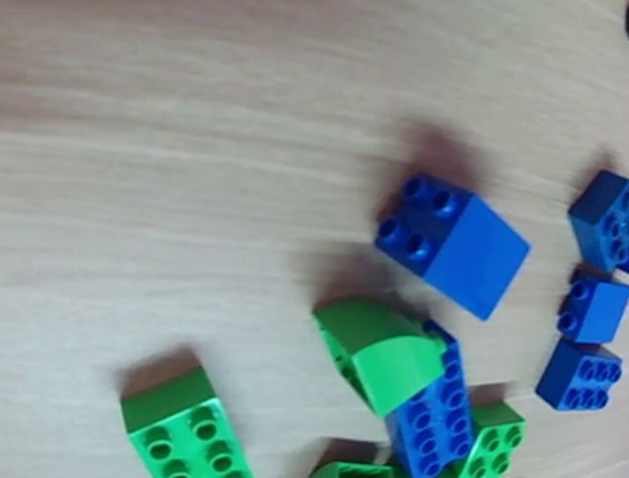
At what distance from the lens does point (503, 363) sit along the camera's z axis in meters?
0.258

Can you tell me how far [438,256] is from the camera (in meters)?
0.176

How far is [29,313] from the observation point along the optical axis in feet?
0.526

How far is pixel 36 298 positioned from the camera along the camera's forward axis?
16.0 cm

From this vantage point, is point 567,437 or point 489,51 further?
point 567,437

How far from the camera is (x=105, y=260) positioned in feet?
0.543

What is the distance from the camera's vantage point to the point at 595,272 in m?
0.269

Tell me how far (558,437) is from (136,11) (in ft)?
1.033

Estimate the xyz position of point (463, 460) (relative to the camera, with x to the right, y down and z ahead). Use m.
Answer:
(0.071, 0.100, 0.245)

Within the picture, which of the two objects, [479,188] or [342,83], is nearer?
[342,83]

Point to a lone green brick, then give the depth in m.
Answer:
[190, 441], 0.176 m

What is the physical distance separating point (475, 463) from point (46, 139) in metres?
0.223

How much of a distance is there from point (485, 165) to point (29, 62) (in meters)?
0.163

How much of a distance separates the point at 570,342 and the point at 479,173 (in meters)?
0.117

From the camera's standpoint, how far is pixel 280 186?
0.182m

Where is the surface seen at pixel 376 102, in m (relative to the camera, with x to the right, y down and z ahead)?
(0.021, -0.045, 0.186)

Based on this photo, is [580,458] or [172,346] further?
[580,458]

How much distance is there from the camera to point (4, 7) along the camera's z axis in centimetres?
13.0
